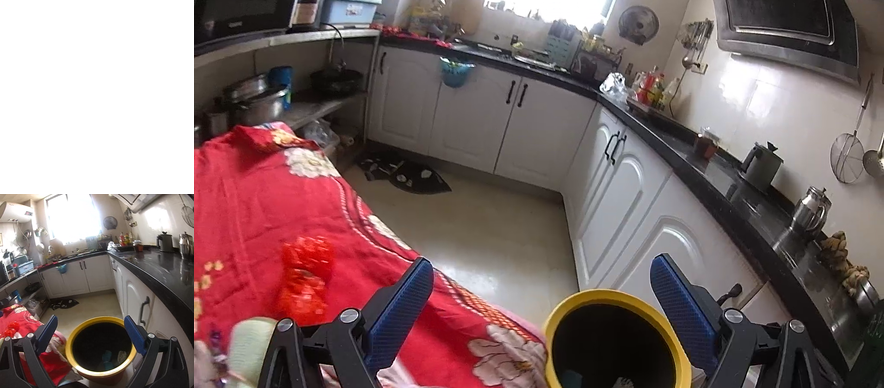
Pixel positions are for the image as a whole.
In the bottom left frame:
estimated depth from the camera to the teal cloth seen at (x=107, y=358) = 0.388 meters
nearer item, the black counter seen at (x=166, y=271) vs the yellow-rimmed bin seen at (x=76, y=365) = the black counter
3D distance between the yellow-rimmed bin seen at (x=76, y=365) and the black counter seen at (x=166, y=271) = 0.371 meters
